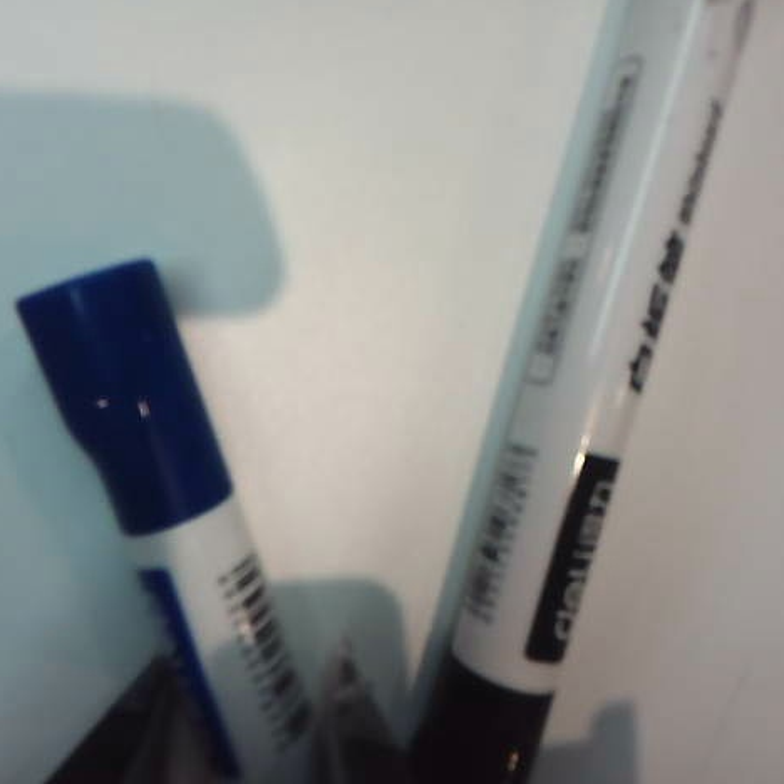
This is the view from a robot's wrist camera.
the blue marker at pixel (101,330) L/R:
Left.
